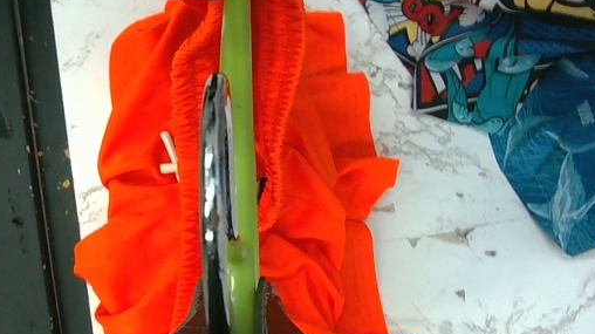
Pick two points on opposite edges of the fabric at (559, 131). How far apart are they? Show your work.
Actual size ~ 14.9 cm
Opposite edges: (559, 62), (559, 244)
Size in pixels = 244 - 62 = 182 px
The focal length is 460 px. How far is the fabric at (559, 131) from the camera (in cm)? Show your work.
Distance = focal length * actual size / size in pixels = 460 * 14.9 / 182 = 37.7 cm
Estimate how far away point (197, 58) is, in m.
0.214
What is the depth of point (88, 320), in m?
0.345
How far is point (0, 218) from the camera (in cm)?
33.8
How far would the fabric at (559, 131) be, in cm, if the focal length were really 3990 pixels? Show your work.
Distance = focal length * actual size / size in pixels = 3990 * 14.9 / 182 = 326.7 cm
